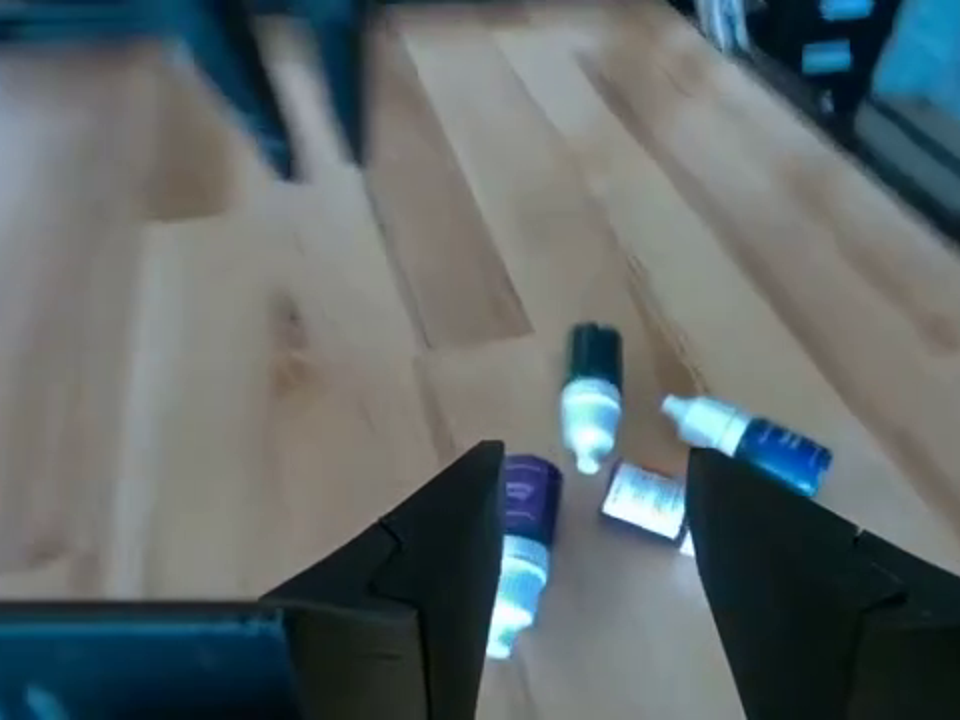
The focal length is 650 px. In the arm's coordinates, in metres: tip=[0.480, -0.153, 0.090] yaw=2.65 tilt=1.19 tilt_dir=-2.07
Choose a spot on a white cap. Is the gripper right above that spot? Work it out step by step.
White cap: pixel (713, 423)
Where the gripper would land: (585, 662)
Error right in the picture ≈ 0.037 m
Error up in the picture ≈ 0.060 m
Picture right, in the arm's axes = (cos(yaw), sin(yaw)) = (cos(2.65), sin(2.65)) = (-0.882, 0.472)
Picture up, in the arm's axes = (-sin(yaw), cos(yaw)) = (-0.472, -0.882)
Move = error right × picture right + error up × picture up = 0.037 × (-0.882, 0.472) + 0.060 × (-0.472, -0.882) = (-0.061, -0.035) m
New position = tip + move = (0.480, -0.153) + (-0.061, -0.035) = (0.419, -0.188) m
Length of the move = √((-0.061)² + (-0.035)²) = 0.070 m
Lined up (within 0.02 m)? 0.070 ≥ 0.02, so no
